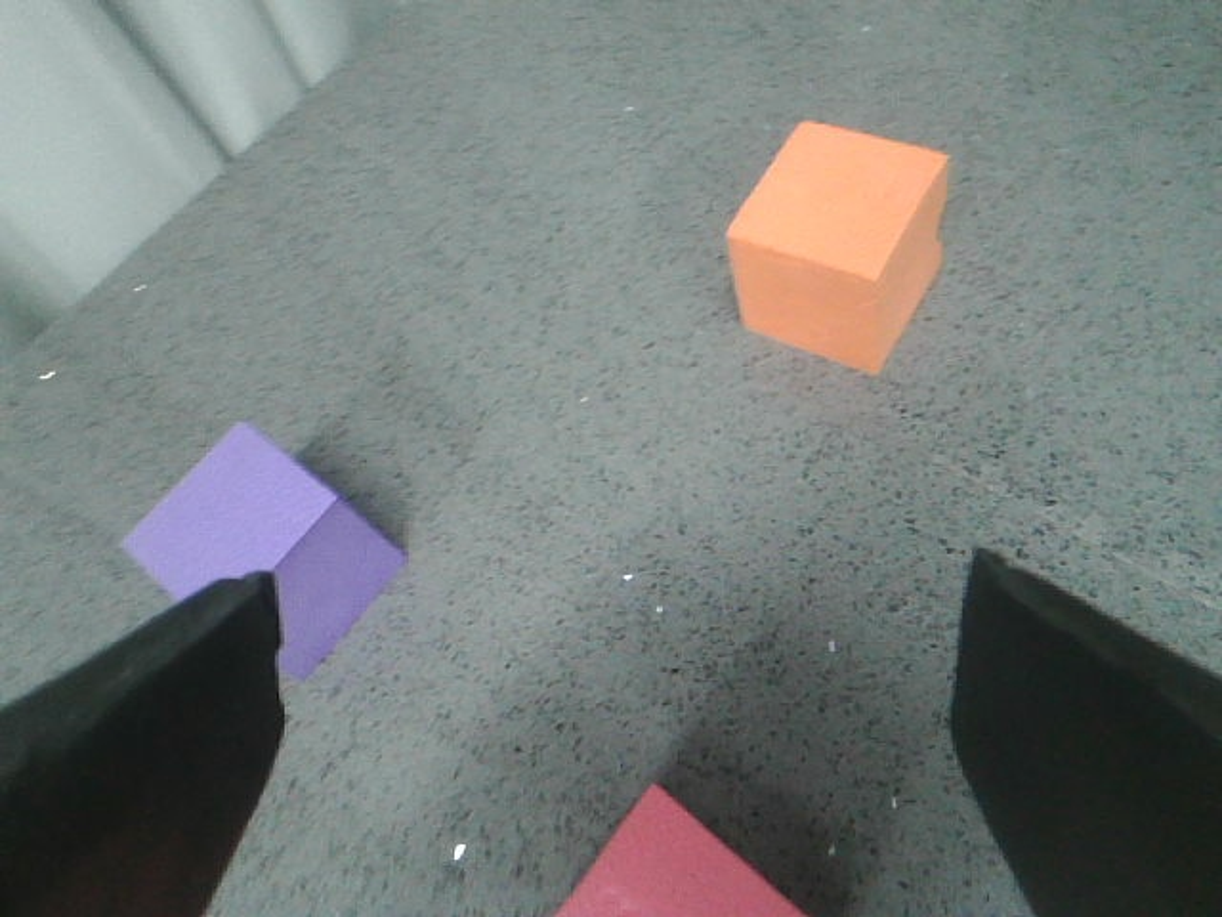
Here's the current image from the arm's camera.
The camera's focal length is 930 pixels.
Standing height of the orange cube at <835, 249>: 6.3 cm
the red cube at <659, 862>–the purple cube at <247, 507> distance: 18.8 cm
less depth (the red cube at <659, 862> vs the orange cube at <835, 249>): the red cube
